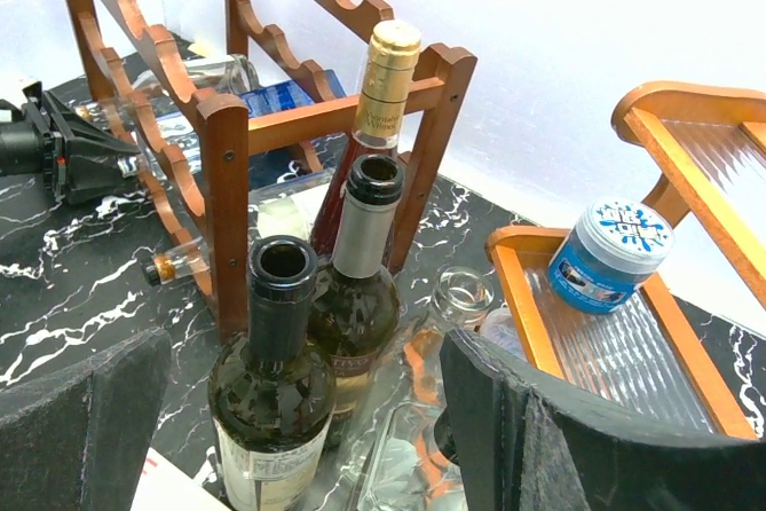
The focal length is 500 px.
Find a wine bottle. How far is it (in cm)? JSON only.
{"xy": [273, 378], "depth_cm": 25.0}
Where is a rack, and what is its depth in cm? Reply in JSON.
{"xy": [236, 136], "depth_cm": 32.6}
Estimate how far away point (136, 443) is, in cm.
12.2
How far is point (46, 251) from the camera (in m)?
0.550
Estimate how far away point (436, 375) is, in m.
0.289
